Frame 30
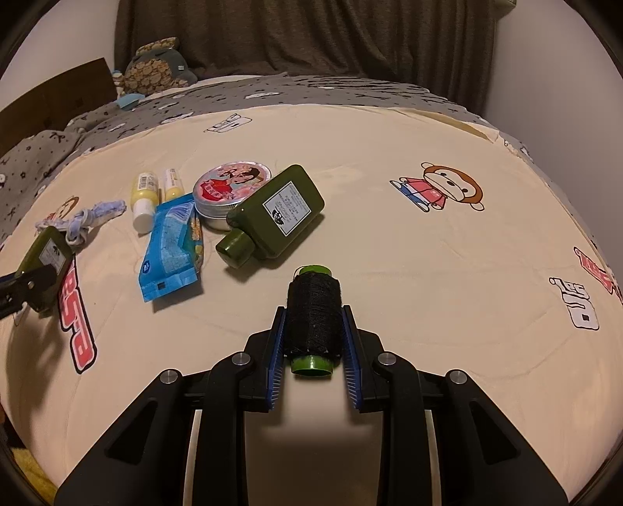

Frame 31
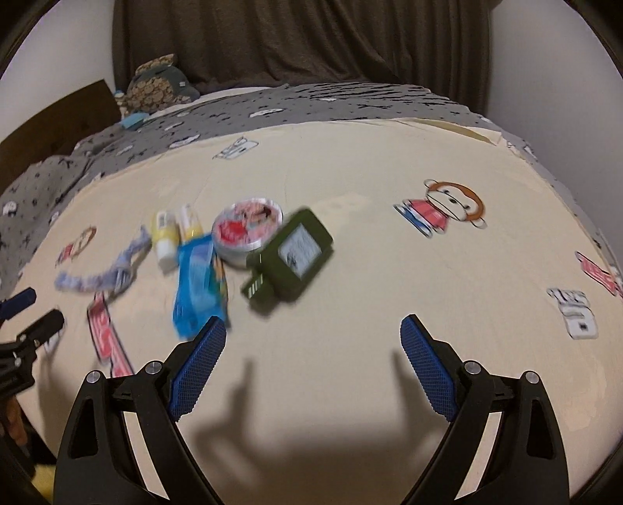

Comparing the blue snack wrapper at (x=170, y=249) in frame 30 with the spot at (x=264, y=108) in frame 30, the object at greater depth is the spot at (x=264, y=108) in frame 30.
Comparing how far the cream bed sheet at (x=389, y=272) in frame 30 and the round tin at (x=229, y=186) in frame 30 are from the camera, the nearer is the cream bed sheet.
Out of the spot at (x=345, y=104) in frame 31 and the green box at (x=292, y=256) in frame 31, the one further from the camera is the spot at (x=345, y=104) in frame 31.
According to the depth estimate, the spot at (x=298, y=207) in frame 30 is 0.157 metres from the camera.
